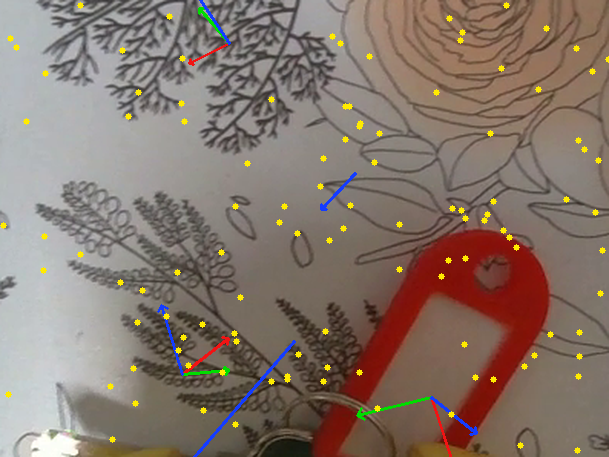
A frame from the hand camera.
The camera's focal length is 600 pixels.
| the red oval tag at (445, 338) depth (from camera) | 9.3 cm |
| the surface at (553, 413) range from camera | 9.4 cm |
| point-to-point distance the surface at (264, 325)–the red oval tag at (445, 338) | 2.8 cm |
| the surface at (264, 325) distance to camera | 9.5 cm |
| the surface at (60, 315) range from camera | 9.7 cm |
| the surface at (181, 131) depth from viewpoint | 9.3 cm |
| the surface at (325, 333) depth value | 9.5 cm |
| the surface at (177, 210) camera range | 9.4 cm |
